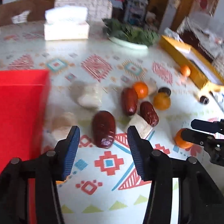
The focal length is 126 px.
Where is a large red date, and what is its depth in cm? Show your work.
Location: (104, 130)
Edge pixels: (102, 110), (104, 148)
Size in the image = √((104 − 102)² + (148 − 110)²) = 38 px
Actual size ≈ 4.9 cm
Distance from the camera = focal length × actual size / size in the image = 126 × 4.9 / 38 = 16.2 cm
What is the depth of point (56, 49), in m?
0.311
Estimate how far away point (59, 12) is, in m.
0.313
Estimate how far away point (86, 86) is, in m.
0.187
